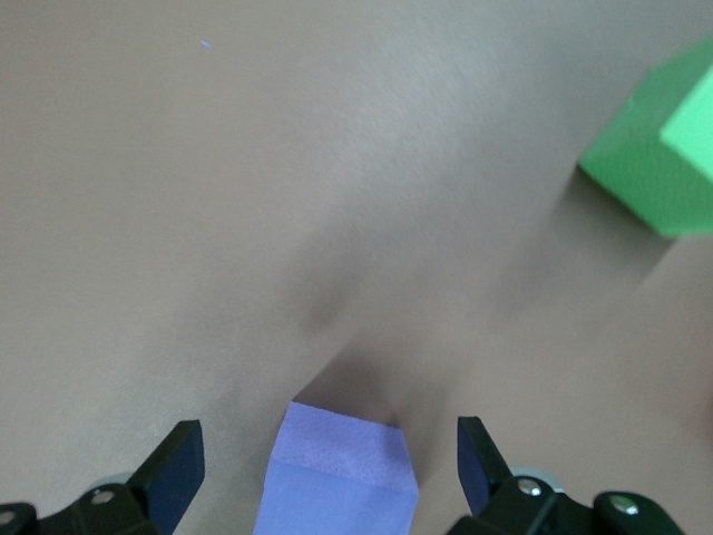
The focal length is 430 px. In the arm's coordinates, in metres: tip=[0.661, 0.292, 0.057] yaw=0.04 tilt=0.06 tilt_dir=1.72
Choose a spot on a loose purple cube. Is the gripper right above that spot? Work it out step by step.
Loose purple cube: at (337, 485)
Spot straight below the gripper: (338, 379)
Gap right in the picture: about 0.001 m
Gap up in the picture: about -0.025 m
Picture right, in the arm's axes = (cos(yaw), sin(yaw)) = (cos(0.04), sin(0.04)) = (0.999, 0.040)
Picture up, in the arm's axes = (-sin(yaw), cos(yaw)) = (-0.040, 0.999)
Move = gap right * picture right + gap up * picture up = 0.001 * (0.999, 0.040) + (-0.025) * (-0.040, 0.999) = (0.002, -0.025) m
New position = tip + move = (0.661, 0.292) + (0.002, -0.025) = (0.663, 0.267) m
Distance to move = sqrt(0.002^2 + (-0.025)^2) = 0.025 m
Lined up (within 0.02 m)? 0.025 >= 0.02, so no
